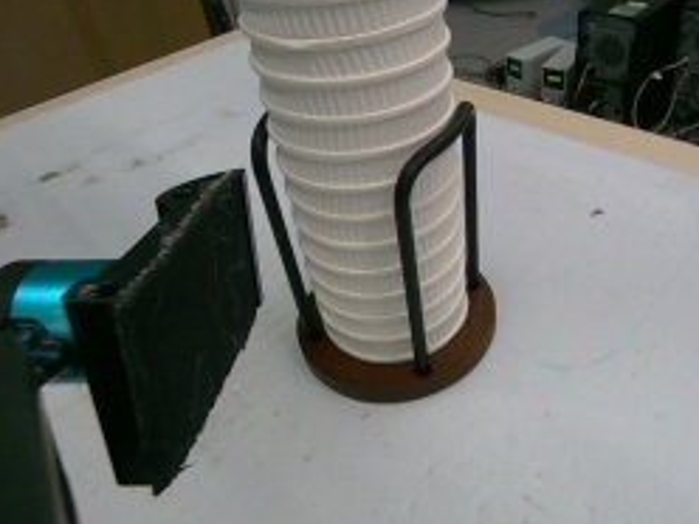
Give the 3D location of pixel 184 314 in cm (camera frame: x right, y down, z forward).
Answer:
(-2.2, 0.7, 8.6)

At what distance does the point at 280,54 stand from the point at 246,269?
0.131 m

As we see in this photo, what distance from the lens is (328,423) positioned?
296mm

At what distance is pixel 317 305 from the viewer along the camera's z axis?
319mm

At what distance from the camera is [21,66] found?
5.972 ft

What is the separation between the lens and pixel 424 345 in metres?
0.280

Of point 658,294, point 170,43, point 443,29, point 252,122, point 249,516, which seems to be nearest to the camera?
point 443,29

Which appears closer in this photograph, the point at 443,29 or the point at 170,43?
the point at 443,29

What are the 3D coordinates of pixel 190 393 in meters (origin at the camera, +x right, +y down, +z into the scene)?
(-0.021, 0.018, 0.088)

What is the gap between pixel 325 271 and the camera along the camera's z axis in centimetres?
27.9

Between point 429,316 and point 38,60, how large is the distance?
1888 millimetres

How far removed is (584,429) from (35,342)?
0.241 meters

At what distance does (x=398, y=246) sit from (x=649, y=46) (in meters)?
1.586

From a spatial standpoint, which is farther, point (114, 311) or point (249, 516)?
point (249, 516)

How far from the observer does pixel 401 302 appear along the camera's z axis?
276mm

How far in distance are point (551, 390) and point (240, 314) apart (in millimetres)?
219

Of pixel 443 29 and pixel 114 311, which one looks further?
pixel 443 29

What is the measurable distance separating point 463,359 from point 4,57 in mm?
1893

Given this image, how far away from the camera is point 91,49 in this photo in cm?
188.7

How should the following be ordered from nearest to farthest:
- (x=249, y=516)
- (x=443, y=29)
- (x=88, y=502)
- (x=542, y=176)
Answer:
(x=443, y=29), (x=249, y=516), (x=88, y=502), (x=542, y=176)

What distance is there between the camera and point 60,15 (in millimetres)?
1805

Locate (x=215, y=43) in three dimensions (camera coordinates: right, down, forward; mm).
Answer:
(-166, -275, 789)

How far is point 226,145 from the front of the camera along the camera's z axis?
54.4 cm
